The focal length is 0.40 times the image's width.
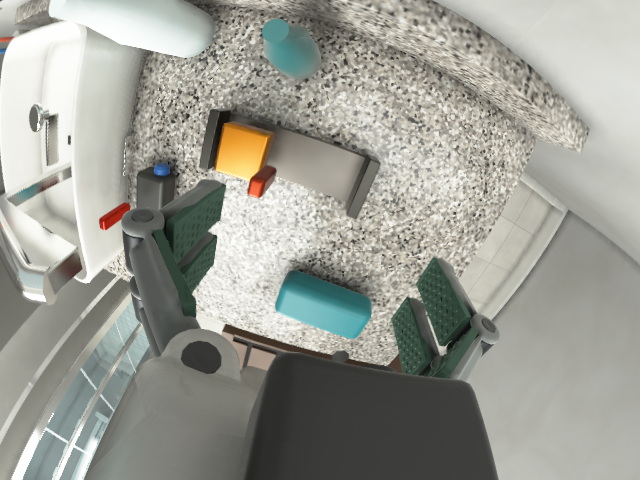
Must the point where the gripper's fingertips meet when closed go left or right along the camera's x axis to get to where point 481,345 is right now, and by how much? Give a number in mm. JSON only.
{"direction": "right", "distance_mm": 65}

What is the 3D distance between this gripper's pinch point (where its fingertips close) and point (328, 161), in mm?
228

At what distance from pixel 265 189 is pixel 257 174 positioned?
15mm

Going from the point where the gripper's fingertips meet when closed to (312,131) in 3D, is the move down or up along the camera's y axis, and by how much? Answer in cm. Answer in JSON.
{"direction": "up", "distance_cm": 15.6}

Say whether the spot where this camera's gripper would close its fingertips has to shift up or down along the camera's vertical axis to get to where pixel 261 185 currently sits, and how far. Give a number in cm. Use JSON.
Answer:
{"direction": "up", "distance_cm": 5.6}

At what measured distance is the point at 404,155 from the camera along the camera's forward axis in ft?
1.085

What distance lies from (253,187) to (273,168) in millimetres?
43

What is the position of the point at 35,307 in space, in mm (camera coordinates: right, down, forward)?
(-1040, 247, 502)

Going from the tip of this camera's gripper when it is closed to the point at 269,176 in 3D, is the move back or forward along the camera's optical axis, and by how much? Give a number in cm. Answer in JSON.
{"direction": "forward", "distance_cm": 8.2}

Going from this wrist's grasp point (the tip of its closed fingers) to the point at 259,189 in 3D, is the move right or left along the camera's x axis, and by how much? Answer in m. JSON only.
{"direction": "left", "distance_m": 0.049}

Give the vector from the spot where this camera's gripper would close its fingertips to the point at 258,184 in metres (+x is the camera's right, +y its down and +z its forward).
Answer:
(-0.050, -0.056, 0.067)

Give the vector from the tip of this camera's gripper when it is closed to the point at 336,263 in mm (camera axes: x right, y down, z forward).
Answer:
(27, 27, 288)

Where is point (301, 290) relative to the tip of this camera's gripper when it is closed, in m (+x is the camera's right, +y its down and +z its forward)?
(-0.028, 0.066, 0.253)

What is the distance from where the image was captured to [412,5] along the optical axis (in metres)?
0.161

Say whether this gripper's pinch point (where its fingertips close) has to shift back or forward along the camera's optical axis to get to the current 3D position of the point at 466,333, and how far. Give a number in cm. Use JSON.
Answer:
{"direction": "back", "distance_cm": 5.0}

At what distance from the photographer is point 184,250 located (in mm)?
93

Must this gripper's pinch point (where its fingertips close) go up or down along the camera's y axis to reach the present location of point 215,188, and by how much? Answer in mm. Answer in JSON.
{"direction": "up", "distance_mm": 35}

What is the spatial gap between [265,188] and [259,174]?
0.013m

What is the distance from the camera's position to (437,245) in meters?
0.395

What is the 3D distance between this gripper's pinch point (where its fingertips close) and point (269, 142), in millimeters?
191
